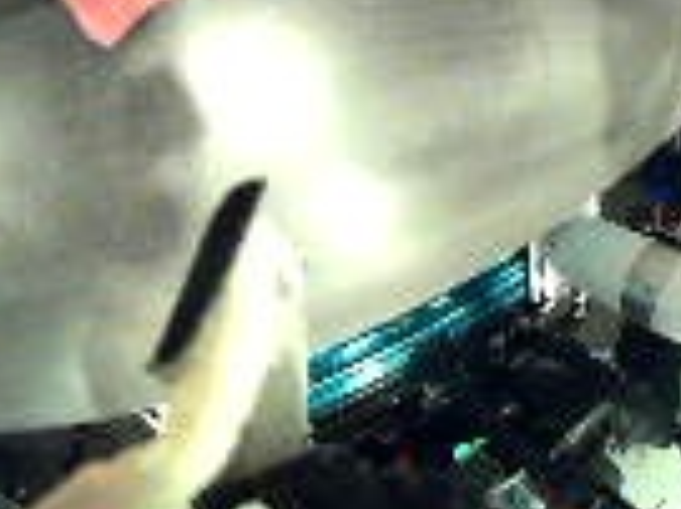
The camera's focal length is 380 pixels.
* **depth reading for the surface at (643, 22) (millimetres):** 246
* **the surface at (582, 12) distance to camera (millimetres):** 216
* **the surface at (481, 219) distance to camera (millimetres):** 267
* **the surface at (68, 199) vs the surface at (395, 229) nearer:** surface at (68, 199)
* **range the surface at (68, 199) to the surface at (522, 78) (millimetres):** 282
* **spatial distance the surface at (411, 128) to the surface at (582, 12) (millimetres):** 181
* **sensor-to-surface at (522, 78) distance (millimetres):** 223
